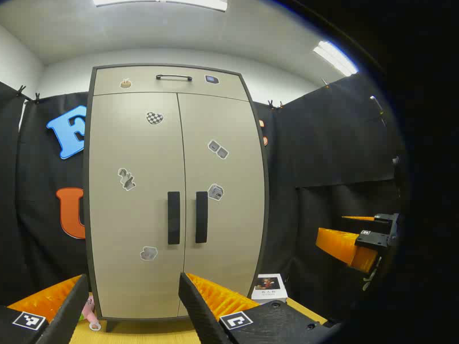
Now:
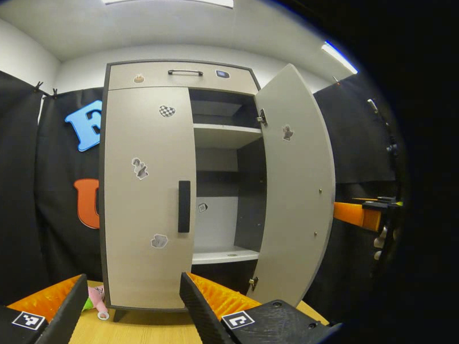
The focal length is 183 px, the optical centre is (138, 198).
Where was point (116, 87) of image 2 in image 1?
[102, 92]
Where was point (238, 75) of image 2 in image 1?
[227, 80]
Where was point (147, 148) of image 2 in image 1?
[133, 157]
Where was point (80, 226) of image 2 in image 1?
[64, 236]
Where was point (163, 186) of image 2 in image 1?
[151, 196]
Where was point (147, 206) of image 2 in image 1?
[135, 217]
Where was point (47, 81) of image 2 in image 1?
[30, 85]
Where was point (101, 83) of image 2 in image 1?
[86, 88]
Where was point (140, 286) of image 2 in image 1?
[130, 298]
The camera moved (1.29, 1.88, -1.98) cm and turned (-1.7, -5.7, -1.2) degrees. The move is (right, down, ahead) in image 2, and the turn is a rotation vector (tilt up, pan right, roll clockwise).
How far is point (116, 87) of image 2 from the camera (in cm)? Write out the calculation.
Match in image 1: (102, 92)
Lens distortion: too large to triangulate
Estimated depth ≈ 46.8 cm
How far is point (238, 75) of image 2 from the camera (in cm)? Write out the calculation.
Match in image 1: (227, 80)
Lens distortion: too large to triangulate
Estimated depth ≈ 41.0 cm
